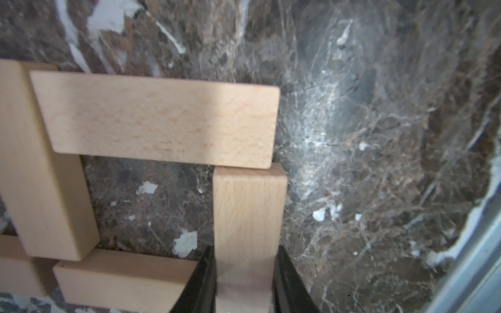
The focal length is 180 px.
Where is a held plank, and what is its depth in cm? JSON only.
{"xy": [249, 211], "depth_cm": 7.2}
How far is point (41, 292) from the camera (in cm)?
10.5
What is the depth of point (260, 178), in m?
0.069
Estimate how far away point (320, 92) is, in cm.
7.2
